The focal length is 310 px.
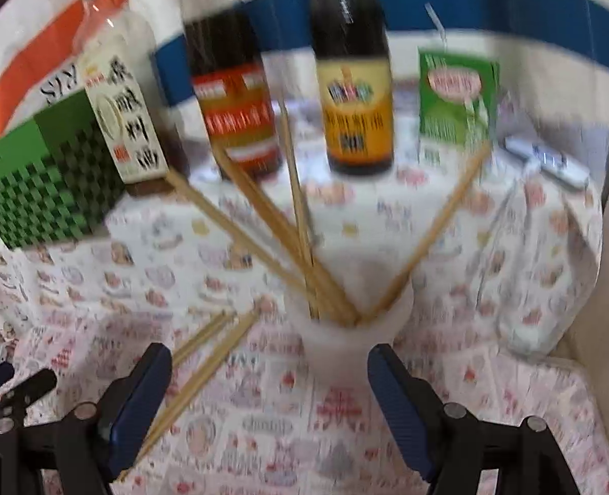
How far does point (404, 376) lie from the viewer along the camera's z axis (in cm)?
9.0

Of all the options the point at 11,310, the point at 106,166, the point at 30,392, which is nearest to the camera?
the point at 30,392

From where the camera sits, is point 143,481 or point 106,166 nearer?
point 143,481

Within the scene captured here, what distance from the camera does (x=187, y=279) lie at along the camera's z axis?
1.033ft

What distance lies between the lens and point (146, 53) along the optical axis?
0.700ft

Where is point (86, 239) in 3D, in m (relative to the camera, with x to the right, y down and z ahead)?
(-0.233, -0.012, 0.277)

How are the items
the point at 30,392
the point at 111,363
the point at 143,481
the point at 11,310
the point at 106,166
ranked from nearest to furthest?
the point at 30,392, the point at 143,481, the point at 106,166, the point at 111,363, the point at 11,310

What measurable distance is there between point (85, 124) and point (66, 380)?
0.299 m

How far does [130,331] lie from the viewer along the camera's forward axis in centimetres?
33.5

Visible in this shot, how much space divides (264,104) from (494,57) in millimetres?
216

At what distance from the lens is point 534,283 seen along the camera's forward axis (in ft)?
0.985

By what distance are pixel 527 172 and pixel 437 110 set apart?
106 mm

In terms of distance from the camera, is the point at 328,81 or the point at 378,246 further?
the point at 378,246

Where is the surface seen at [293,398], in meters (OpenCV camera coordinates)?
(-0.008, 0.136, 0.258)

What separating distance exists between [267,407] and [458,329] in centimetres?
20.9

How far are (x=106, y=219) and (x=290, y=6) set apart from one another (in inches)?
10.37

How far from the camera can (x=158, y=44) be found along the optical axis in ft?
0.711

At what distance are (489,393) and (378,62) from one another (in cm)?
29.0

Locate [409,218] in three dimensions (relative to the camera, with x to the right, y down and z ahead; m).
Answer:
(0.089, -0.025, 0.253)

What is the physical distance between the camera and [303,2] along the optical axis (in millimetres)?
191

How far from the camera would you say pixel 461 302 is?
0.316 metres

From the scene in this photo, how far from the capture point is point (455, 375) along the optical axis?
0.255 meters
